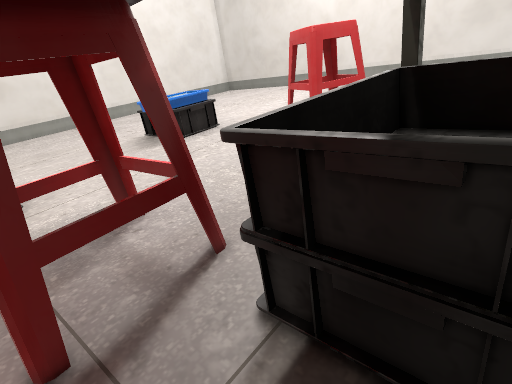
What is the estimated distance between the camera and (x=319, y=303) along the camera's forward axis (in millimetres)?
384

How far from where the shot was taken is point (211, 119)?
1906 mm

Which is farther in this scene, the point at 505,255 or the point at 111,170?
the point at 111,170

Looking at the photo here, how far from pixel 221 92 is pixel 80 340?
4.174m

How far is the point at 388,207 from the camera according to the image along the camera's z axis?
271 mm

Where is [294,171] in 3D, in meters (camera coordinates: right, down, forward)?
(0.041, -0.022, 0.325)

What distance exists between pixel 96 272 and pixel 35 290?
0.252 metres

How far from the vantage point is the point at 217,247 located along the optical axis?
0.632 m

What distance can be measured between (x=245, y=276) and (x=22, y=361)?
1.116ft

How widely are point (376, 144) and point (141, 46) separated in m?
0.420

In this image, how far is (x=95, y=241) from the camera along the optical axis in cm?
76.7

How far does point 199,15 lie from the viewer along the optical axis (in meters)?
3.860

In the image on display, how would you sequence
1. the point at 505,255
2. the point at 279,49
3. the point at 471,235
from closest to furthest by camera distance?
the point at 505,255 → the point at 471,235 → the point at 279,49

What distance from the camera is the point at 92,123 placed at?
0.731 m

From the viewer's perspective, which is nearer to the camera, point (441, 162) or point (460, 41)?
point (441, 162)

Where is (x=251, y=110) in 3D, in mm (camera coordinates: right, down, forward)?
(-35, -631, 2363)

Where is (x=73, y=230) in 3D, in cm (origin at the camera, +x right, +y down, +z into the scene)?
(-25.5, 5.4, 42.6)

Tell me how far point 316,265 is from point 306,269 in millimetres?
39

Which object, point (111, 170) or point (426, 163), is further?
point (111, 170)

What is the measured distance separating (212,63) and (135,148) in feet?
9.299

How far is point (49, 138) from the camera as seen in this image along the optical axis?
2.631m

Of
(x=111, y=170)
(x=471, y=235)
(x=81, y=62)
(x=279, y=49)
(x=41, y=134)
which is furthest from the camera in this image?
(x=279, y=49)

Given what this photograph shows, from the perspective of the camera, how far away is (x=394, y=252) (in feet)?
0.943
